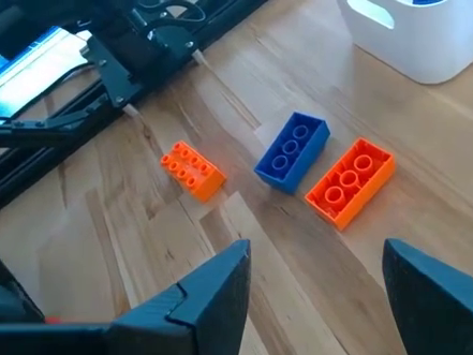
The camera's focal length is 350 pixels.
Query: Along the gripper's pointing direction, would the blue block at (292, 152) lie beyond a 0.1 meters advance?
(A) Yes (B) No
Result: (A) Yes
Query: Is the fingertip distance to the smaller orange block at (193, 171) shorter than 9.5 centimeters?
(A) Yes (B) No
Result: (B) No
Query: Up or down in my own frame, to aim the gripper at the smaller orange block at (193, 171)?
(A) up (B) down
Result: (B) down
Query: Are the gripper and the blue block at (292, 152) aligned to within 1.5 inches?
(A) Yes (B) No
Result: (A) Yes
